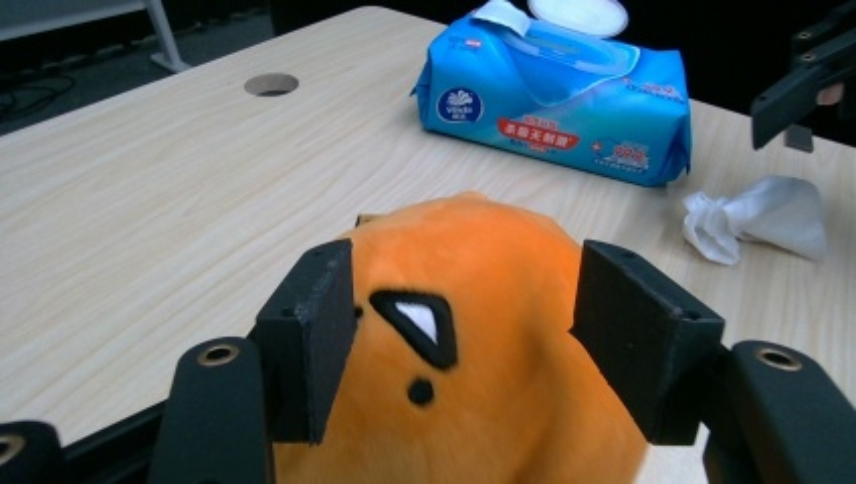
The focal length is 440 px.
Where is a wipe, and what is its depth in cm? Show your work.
Position in the image: (774, 214)
Edges: (684, 222), (820, 216)
Size in pixels = sqrt((820 - 684)^2 + (222 - 216)^2) = 136 px
Physical size: about 8.2 cm
Distance = focal length * physical size / size in pixels = 440 * 8.2 / 136 = 26.5 cm
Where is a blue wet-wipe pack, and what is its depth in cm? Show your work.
Position in the image: (552, 93)
Edges: (427, 61), (690, 125)
Size in pixels = sqrt((690 - 427)^2 + (125 - 61)^2) = 271 px
Physical size: about 18.9 cm
Distance = focal length * physical size / size in pixels = 440 * 18.9 / 271 = 30.7 cm
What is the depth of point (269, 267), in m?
0.25
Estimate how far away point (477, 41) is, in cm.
32.3
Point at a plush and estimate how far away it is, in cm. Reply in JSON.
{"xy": [433, 357], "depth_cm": 9.5}
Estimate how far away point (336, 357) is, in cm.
8.1
